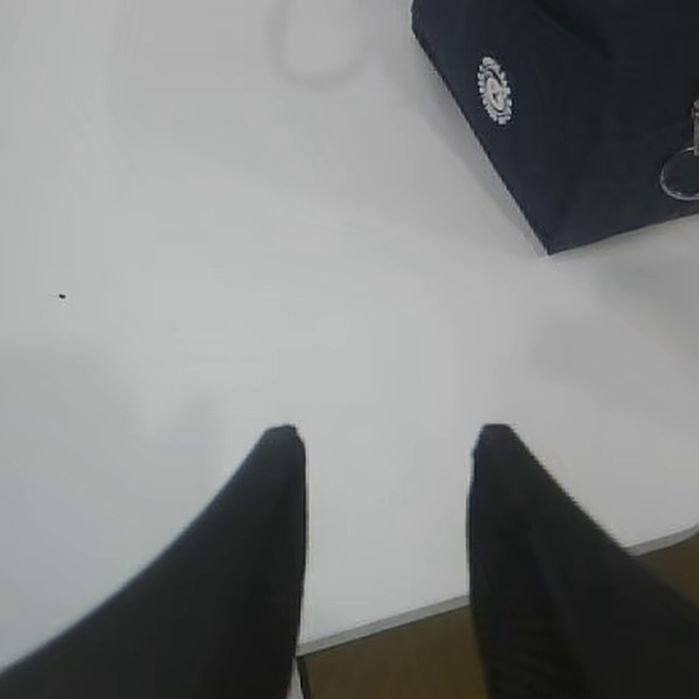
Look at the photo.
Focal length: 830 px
Prompt: Could you tell me how far to the left or right the lunch bag at x=608, y=39 is from the fingers? Use cm. Use a full sentence.
Response: Measured sideways from the fingers, the position of the lunch bag at x=608, y=39 is 9.3 cm to the right.

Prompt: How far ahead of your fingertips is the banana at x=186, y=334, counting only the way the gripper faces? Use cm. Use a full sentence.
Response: I can't answer that: there isn't a banana in the photo.

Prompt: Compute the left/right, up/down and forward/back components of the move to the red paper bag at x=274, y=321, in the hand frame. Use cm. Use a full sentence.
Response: I can't see the red paper bag here.

